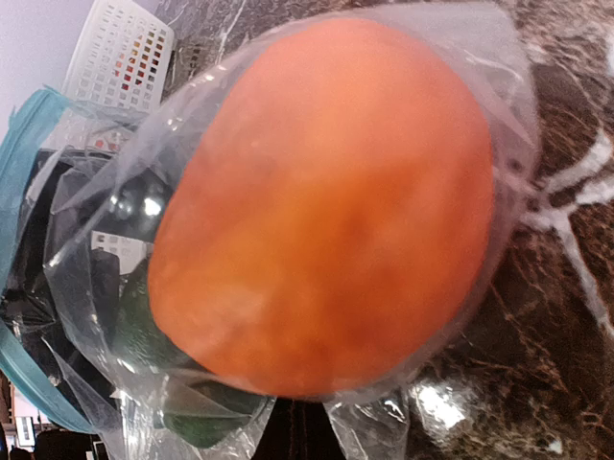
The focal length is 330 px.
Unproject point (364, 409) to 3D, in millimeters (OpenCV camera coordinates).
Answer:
(22, 61, 99)

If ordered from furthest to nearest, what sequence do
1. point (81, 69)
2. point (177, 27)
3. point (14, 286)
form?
point (177, 27) > point (81, 69) > point (14, 286)

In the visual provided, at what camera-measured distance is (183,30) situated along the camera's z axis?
0.310m

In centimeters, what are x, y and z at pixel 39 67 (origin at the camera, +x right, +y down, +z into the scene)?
(-53.6, -33.9, 47.6)

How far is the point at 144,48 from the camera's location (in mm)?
282

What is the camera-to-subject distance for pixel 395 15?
10.1 cm

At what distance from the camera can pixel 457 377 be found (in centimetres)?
7.7

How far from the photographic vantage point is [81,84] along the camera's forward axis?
0.226m

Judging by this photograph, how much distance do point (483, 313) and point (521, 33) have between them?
0.264 ft

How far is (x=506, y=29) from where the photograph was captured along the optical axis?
0.071 m

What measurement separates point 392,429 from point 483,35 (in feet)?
0.415

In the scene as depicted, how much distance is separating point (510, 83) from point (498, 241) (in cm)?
4.4

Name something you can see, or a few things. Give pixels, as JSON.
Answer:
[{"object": "zip strip", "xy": [29, 135]}, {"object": "bagged orange", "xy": [326, 200]}]

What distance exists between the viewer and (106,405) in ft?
0.382

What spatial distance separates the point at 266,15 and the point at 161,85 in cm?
19.1

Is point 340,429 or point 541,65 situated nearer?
point 541,65

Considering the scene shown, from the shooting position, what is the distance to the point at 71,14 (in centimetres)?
46.1
